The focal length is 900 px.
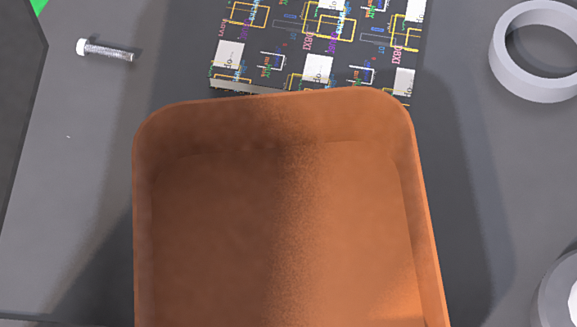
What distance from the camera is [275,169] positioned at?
776 millimetres

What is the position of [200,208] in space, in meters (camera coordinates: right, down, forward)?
(-0.074, 0.038, 0.759)

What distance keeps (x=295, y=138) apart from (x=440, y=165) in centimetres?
12.8

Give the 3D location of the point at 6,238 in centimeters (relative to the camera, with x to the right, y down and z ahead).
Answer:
(-23.5, 6.2, 75.2)

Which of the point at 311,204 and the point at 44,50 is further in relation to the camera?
the point at 311,204

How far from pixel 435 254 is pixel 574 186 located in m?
0.19

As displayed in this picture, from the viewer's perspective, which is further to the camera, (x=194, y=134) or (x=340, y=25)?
(x=340, y=25)

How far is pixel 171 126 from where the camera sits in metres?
0.73

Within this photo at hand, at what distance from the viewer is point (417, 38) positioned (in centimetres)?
81.9

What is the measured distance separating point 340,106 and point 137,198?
180 millimetres

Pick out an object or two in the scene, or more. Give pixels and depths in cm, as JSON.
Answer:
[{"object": "book", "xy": [316, 38], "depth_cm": 82.0}, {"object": "bolt", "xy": [103, 51], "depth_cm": 82.5}]

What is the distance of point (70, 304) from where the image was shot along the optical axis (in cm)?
72.5

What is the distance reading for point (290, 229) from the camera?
0.75m

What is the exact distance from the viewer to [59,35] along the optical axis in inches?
33.33

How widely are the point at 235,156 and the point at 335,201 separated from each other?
9.5 centimetres

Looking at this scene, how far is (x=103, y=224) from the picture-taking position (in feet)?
2.48

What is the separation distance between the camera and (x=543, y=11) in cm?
82.9
